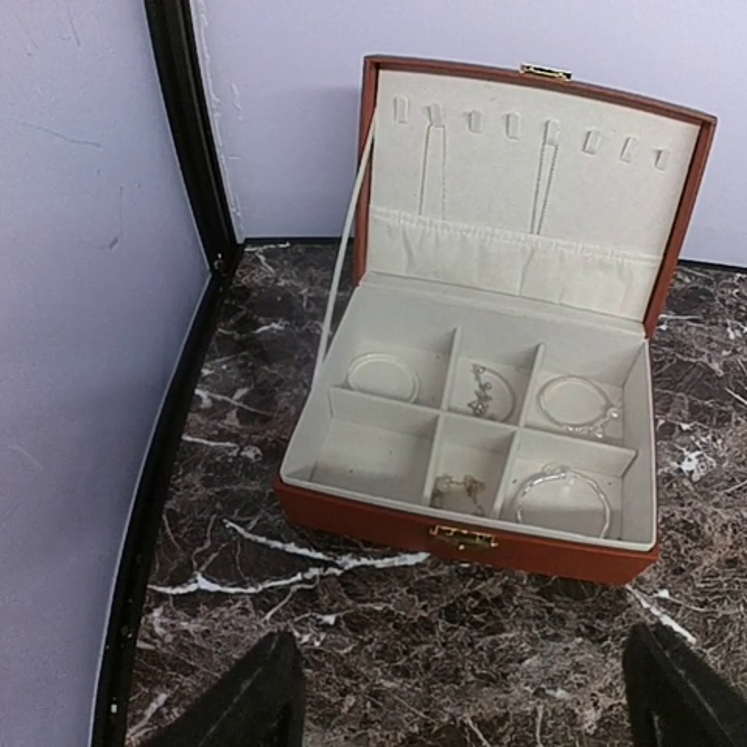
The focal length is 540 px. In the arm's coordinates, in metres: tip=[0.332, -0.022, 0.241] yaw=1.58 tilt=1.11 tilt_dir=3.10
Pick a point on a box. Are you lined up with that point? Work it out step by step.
Box: pixel (475, 427)
Going straight down, the gripper lands at: (427, 715)
Offset right in the image ≈ 0.028 m
Offset up in the image ≈ 0.185 m
Image right, in the arm's axes = (cos(yaw), sin(yaw)) = (cos(1.58), sin(1.58)) = (-0.009, 1.000)
Image up, in the arm's axes = (-sin(yaw), cos(yaw)) = (-1.000, -0.009)
Move = offset right · image right + offset up · image up = 0.028 · (-0.009, 1.000) + 0.185 · (-1.000, -0.009) = (-0.185, 0.026) m
Target = tip + move = (0.332, -0.022) + (-0.185, 0.026) = (0.147, 0.004) m
Distance to move = √((-0.185)² + 0.026²) = 0.187 m
Lined up (within 0.02 m)? 0.187 ≥ 0.02, so no
